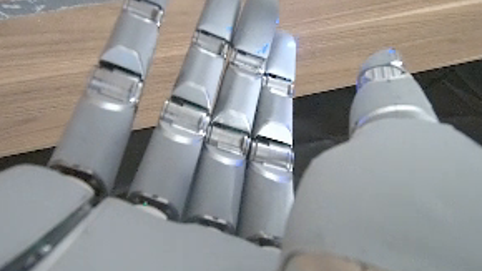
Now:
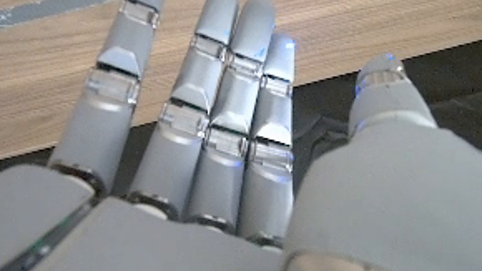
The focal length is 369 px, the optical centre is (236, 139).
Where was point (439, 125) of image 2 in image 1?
hidden
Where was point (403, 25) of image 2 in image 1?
[323, 59]
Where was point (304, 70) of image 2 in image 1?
hidden
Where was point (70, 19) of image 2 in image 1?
out of view
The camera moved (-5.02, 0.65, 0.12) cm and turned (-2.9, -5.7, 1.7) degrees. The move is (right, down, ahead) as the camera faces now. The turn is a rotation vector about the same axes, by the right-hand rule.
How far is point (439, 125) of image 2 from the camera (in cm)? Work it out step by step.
Match in image 1: hidden, so can't triangulate
Estimated depth ≈ 50.3 cm
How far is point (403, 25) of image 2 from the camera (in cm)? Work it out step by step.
Match in image 1: (323, 59)
Lens distortion: small, but non-square pixels can throw off triangulation
Estimated depth ≈ 44.8 cm
